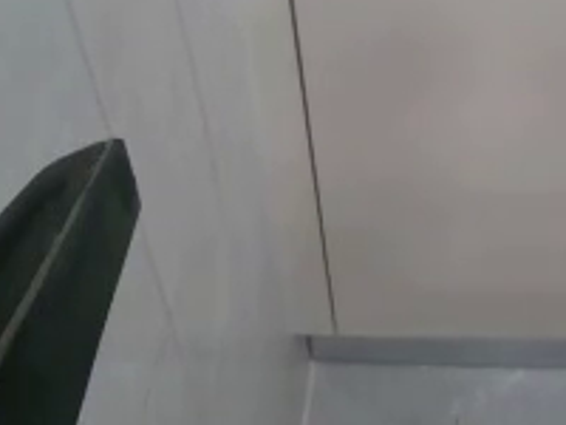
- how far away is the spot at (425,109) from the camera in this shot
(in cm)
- 56.2 cm or so.
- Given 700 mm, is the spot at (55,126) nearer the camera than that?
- yes
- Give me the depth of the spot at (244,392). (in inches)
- That's 22.1 in.
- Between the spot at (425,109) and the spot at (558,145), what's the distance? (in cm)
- It's about 9.1 cm.
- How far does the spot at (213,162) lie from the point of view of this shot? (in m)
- The depth is 0.480 m.
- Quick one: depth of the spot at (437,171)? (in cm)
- Estimated at 59.9 cm.
